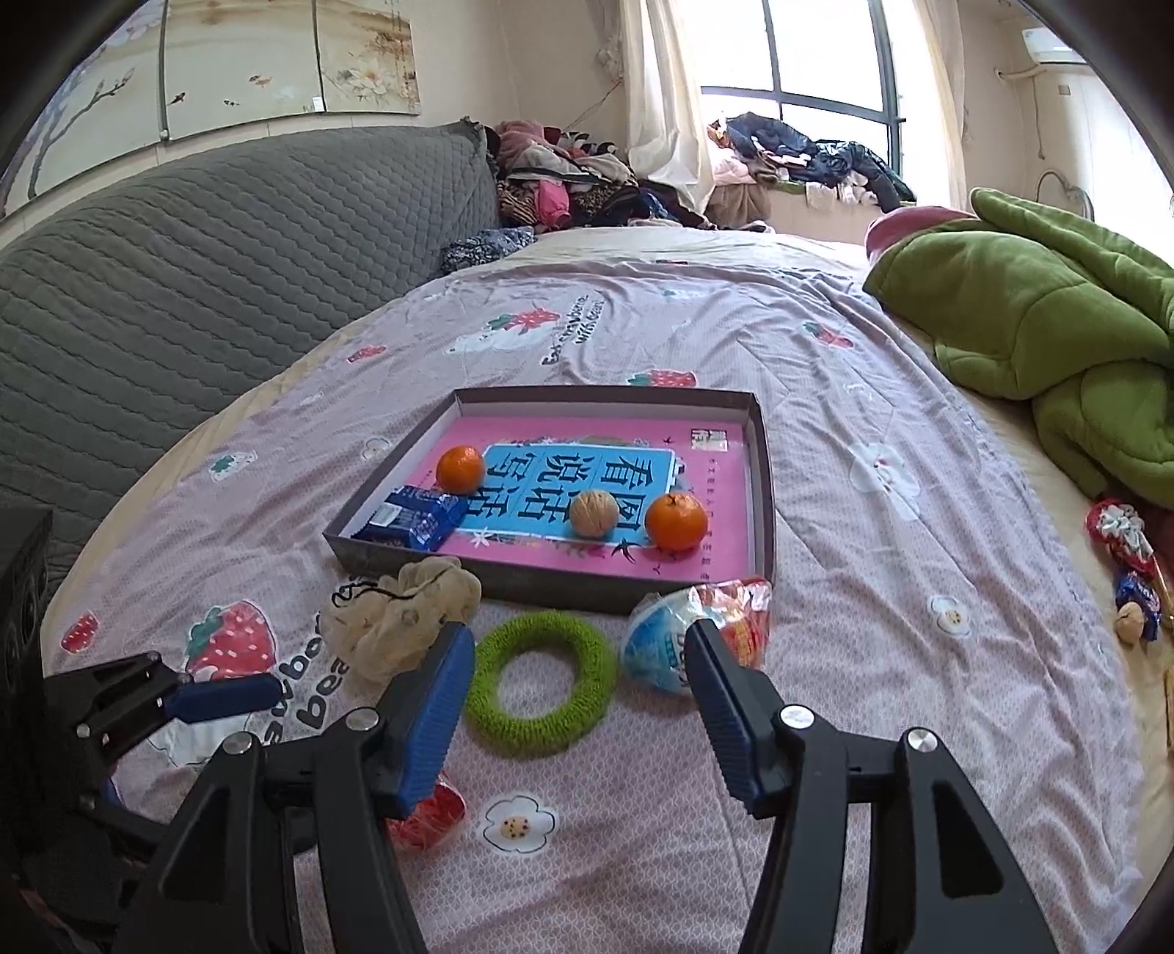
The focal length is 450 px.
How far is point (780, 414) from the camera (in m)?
0.398
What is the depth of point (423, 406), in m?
0.468
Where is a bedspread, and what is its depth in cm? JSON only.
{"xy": [844, 412], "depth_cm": 38.7}
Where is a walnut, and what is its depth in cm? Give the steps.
Position in the image: (593, 514)
Opposite edges: (567, 515), (620, 515)
Apparent size = 620 - 567 = 53 px
Physical size ≈ 3.4 cm
Depth = focal length · physical size / apparent size = 450 · 3.4 / 53 = 28.9 cm
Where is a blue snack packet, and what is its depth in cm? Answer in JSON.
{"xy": [415, 518], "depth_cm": 30.1}
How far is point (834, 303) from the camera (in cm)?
60.2
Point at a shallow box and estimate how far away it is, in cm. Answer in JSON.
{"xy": [764, 470], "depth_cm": 29.6}
